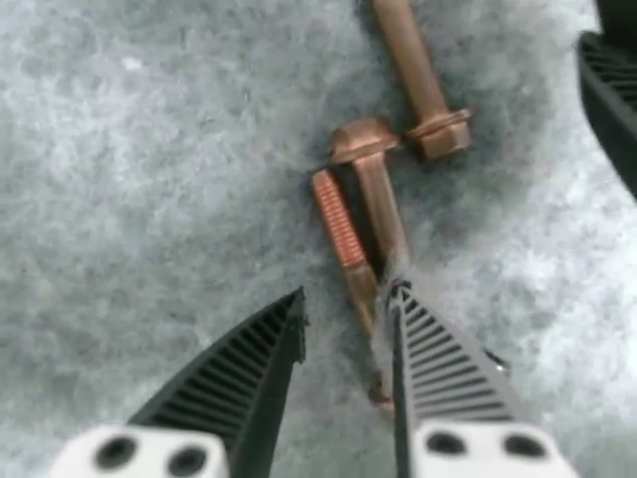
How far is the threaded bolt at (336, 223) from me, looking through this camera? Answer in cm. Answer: around 12.7 centimetres
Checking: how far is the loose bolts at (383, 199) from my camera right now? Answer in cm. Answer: around 12.6 centimetres
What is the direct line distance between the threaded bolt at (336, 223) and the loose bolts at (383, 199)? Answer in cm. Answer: around 1.5 centimetres
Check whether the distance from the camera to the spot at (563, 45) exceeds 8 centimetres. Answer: yep
